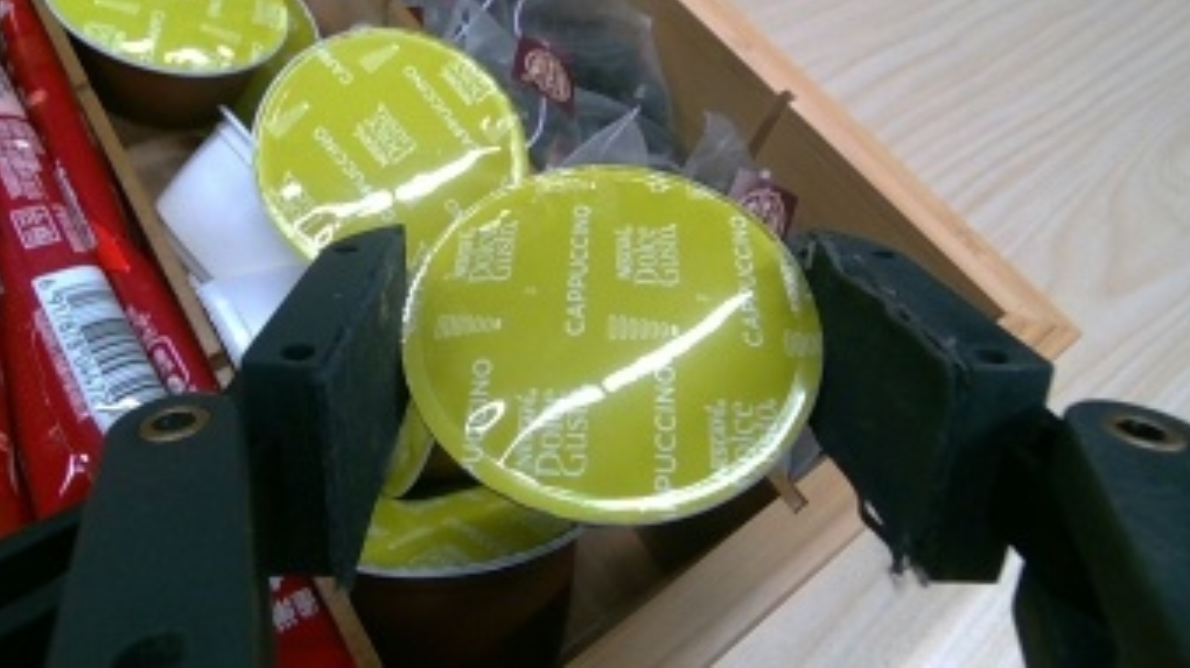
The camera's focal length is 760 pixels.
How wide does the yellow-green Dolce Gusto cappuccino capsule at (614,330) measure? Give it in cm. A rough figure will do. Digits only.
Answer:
4
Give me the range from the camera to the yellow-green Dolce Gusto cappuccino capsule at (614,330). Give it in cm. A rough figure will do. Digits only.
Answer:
8
